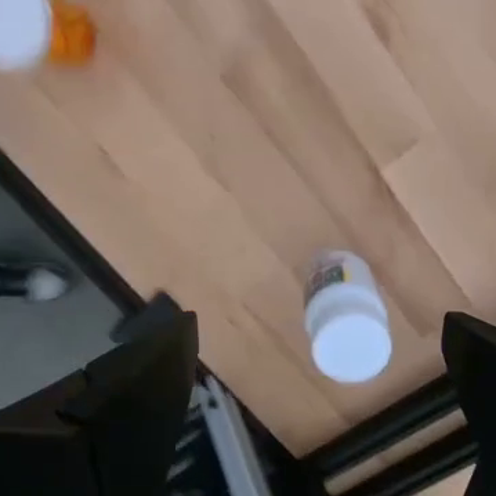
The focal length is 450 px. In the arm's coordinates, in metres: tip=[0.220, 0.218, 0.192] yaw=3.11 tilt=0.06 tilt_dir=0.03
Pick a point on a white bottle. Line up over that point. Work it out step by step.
White bottle: at (346, 311)
Spot straight below the gripper: (317, 170)
Error right in the image ~ 0.016 m
Error up in the image ~ -0.061 m
Image right, in the arm's axes = (cos(yaw), sin(yaw)) = (cos(3.11), sin(3.11)) = (-1.000, 0.032)
Image up, in the arm's axes = (-sin(yaw), cos(yaw)) = (-0.032, -1.000)
Move = error right * image right + error up * image up = 0.016 * (-1.000, 0.032) + (-0.061) * (-0.032, -1.000) = (-0.014, 0.062) m
Target = tip + move = (0.220, 0.218) + (-0.014, 0.062) = (0.206, 0.280) m
Length of the move = sqrt((-0.014)**2 + 0.062**2) = 0.064 m
Lined up to begin with (within 0.02 m)? 0.064 >= 0.02, so no
